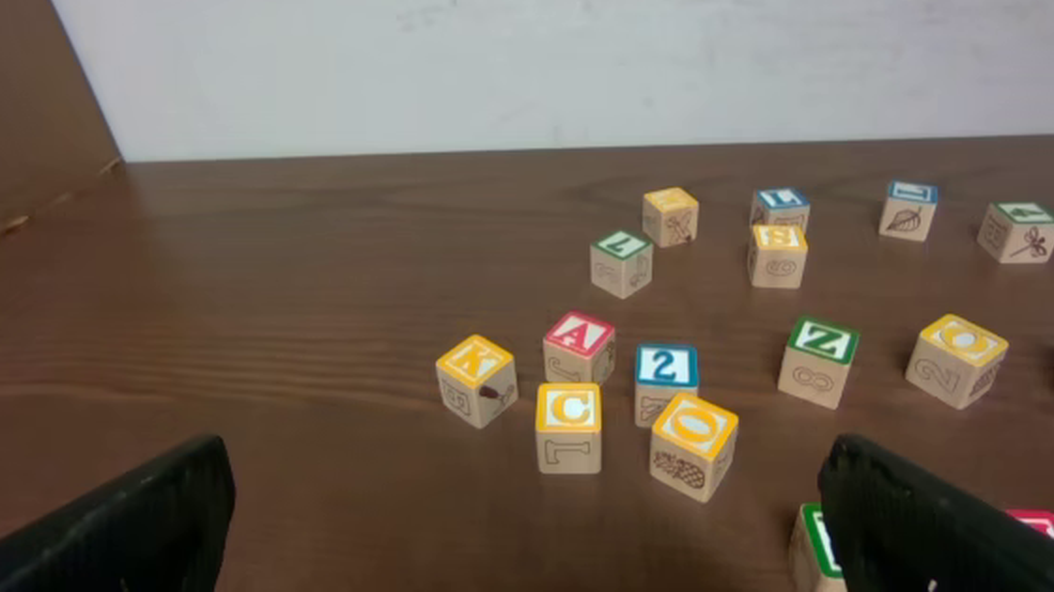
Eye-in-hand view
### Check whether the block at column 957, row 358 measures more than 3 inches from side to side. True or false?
False.

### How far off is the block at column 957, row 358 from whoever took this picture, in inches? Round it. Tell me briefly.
Close to 11 inches.

